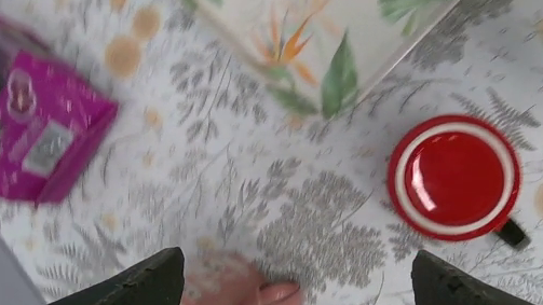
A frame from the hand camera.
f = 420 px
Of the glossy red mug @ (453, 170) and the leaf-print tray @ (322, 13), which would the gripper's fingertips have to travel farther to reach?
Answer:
The leaf-print tray
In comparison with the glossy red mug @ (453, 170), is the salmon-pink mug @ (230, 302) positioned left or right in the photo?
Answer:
Left
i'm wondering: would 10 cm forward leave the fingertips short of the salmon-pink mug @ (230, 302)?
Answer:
No
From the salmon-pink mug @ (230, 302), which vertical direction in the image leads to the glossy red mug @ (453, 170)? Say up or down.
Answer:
Up
